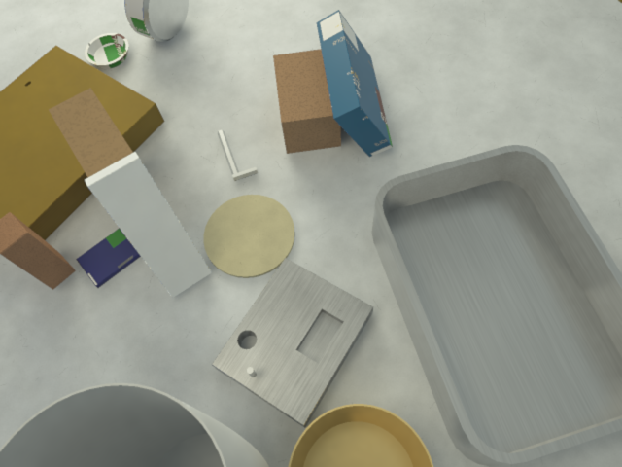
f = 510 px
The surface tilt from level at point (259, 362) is 0 degrees.
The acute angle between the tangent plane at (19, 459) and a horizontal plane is 90 degrees.
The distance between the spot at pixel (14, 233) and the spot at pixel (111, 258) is 4 inches.
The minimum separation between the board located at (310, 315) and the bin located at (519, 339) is 1 inch.
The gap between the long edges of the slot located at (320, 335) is 1 inch.
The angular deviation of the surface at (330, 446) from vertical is 90 degrees.
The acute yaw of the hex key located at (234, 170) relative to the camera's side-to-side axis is 70 degrees.
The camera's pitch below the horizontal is 63 degrees.
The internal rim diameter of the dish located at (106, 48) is 2 inches.
